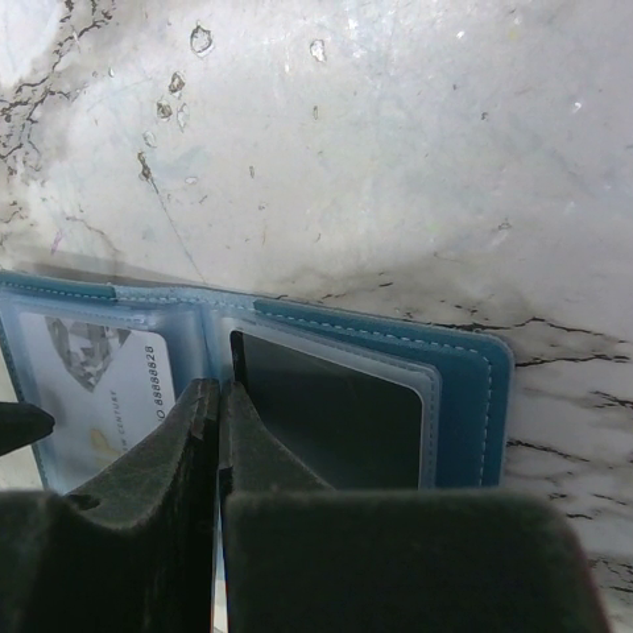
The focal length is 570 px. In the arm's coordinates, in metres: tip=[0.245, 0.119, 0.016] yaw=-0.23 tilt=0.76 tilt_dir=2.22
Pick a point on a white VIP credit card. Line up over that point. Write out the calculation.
White VIP credit card: pixel (100, 363)
Going straight down, the gripper lands at: (236, 381)
Offset right in the image ≈ -0.035 m
Offset up in the image ≈ 0.002 m
Image right, in the arm's axes = (cos(yaw), sin(yaw)) = (cos(-0.23), sin(-0.23)) = (0.974, -0.228)
Image up, in the arm's axes = (-sin(yaw), cos(yaw)) = (0.228, 0.974)
Move = offset right × image right + offset up × image up = -0.035 × (0.974, -0.228) + 0.002 × (0.228, 0.974) = (-0.034, 0.010) m
Goal = tip + move = (0.245, 0.119) + (-0.034, 0.010) = (0.211, 0.129) m
Length of the move = √((-0.034)² + 0.010²) = 0.035 m
Lined up already (within 0.02 m)? 0.035 ≥ 0.02, so no
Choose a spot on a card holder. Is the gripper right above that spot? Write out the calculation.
Card holder: pixel (77, 329)
Going straight down, the gripper lands at: (236, 381)
Offset right in the image ≈ -0.042 m
Offset up in the image ≈ 0.012 m
Image right, in the arm's axes = (cos(yaw), sin(yaw)) = (cos(-0.23), sin(-0.23)) = (0.974, -0.228)
Image up, in the arm's axes = (-sin(yaw), cos(yaw)) = (0.228, 0.974)
Move = offset right × image right + offset up × image up = -0.042 × (0.974, -0.228) + 0.012 × (0.228, 0.974) = (-0.038, 0.021) m
Goal = tip + move = (0.245, 0.119) + (-0.038, 0.021) = (0.207, 0.140) m
Length of the move = √((-0.038)² + 0.021²) = 0.043 m
Lined up (within 0.02 m)? 0.043 ≥ 0.02, so no
